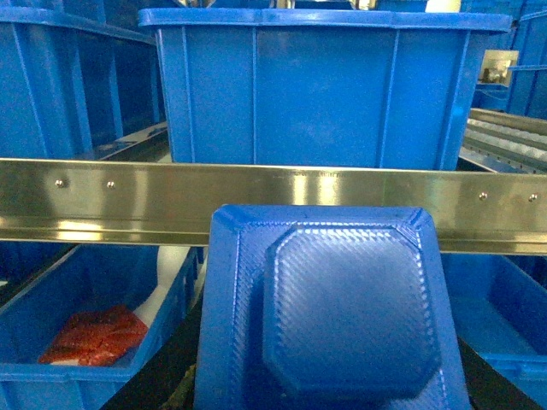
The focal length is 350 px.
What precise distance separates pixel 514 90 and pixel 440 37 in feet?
3.650

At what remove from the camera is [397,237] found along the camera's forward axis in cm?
6.6

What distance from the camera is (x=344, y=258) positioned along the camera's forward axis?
0.209ft

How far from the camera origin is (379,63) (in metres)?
0.331

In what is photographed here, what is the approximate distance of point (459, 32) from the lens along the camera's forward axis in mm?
320

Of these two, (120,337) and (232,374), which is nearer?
(232,374)

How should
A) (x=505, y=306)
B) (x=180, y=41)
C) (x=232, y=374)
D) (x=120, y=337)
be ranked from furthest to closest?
(x=505, y=306)
(x=120, y=337)
(x=180, y=41)
(x=232, y=374)

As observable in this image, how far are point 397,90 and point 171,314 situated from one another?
0.646 meters

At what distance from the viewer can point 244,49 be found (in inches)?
12.80

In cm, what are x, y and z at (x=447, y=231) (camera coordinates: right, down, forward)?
(18.4, 2.0, 38.3)

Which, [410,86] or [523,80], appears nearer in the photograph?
[410,86]

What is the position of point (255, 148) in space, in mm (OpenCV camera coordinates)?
(-27, -69, 361)

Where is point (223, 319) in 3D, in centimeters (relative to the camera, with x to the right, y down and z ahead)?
(-1.1, 1.9, 6.3)

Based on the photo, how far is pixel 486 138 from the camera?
78.0 cm

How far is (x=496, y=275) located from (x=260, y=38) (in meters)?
1.039

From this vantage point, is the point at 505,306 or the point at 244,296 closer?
the point at 244,296

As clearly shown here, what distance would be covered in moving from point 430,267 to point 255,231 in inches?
1.33

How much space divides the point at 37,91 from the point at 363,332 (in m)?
0.424

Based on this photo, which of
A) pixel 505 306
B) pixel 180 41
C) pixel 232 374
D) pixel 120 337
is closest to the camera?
pixel 232 374

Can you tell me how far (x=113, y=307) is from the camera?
100.2cm

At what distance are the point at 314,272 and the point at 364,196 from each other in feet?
1.016

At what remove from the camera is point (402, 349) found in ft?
0.198

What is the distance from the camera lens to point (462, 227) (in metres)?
0.382
